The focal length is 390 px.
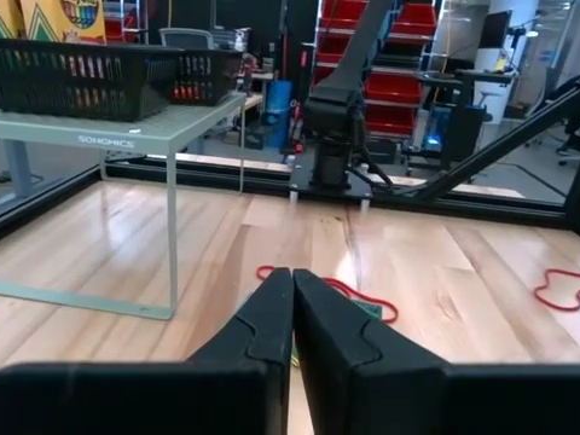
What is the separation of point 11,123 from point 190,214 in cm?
27.1

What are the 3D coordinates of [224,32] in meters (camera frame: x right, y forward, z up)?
(-0.568, 3.326, 1.594)

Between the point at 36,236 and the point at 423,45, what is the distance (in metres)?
3.838

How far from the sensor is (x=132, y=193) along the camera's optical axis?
0.564m

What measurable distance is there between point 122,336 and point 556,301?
16.39 inches

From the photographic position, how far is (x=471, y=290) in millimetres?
418

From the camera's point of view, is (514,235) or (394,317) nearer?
(394,317)

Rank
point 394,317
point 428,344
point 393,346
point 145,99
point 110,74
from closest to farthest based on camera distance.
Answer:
point 393,346, point 110,74, point 145,99, point 428,344, point 394,317

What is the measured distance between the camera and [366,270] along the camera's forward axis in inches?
16.95

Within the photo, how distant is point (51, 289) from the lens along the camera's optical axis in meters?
0.333

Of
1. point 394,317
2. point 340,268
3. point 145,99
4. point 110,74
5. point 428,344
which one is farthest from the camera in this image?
point 340,268

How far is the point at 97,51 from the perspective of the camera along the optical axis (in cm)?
26.5

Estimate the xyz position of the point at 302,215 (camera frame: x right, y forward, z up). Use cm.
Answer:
(1.7, 55.1, 0.2)

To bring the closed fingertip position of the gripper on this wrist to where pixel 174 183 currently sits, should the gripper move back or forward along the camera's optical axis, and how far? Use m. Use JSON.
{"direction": "forward", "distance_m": 0.169}

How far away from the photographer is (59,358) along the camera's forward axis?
10.40 inches

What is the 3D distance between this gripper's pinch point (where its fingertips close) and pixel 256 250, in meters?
0.337

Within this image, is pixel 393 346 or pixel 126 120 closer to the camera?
pixel 393 346

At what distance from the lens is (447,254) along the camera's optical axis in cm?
49.0

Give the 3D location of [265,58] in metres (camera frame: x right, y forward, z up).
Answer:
(-0.226, 3.505, 1.424)

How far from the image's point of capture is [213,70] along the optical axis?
38.8cm

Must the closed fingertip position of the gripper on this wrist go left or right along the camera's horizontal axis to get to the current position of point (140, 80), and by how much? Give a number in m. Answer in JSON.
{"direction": "left", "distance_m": 0.111}

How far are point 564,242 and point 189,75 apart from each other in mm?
535

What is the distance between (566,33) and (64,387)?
4855 mm

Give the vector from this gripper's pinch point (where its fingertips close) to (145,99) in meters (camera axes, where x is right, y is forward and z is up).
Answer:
(-0.115, 0.190, 0.113)

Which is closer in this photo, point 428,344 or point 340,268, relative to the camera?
point 428,344

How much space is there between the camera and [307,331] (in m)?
0.086

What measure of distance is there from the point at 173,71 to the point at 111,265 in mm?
199
